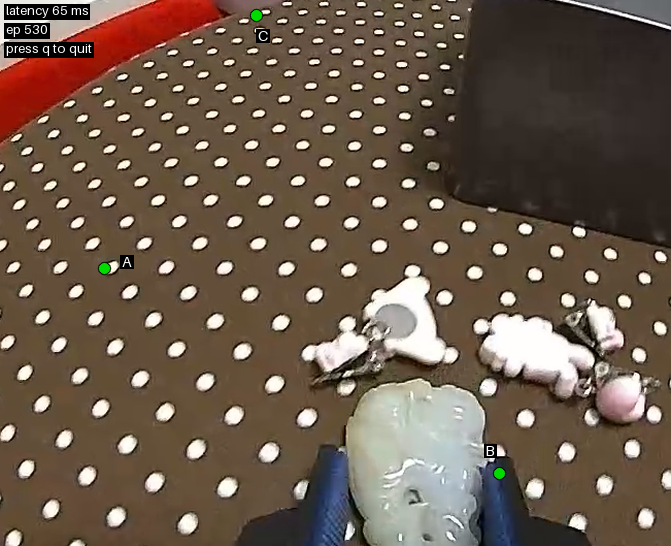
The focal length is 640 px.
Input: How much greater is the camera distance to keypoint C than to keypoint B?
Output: 14.9 centimeters
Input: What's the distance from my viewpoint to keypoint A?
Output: 16.9 centimeters
